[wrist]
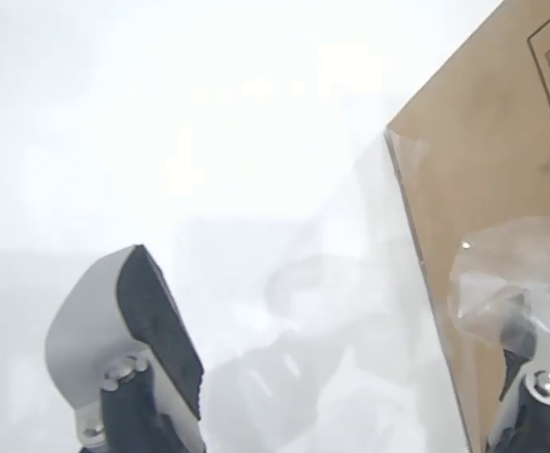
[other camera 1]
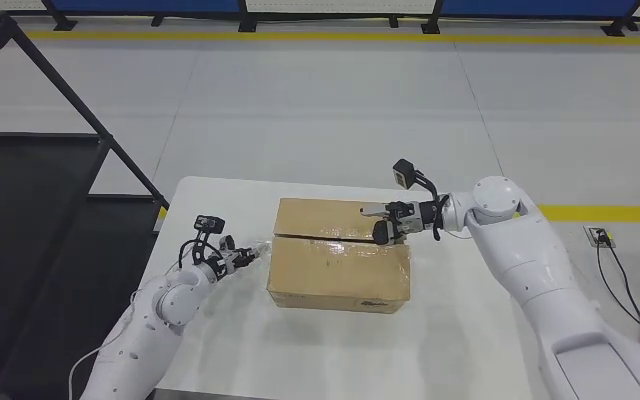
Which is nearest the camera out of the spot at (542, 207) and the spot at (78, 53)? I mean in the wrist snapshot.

the spot at (542, 207)

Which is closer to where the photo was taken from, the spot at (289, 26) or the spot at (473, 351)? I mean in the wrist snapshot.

the spot at (473, 351)

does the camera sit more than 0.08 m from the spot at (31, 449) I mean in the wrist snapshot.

yes

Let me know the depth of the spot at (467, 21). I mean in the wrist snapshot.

approximately 0.283 m

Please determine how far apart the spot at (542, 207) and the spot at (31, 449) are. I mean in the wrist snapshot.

approximately 0.218 m

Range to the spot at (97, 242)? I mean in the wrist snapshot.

approximately 0.178 m

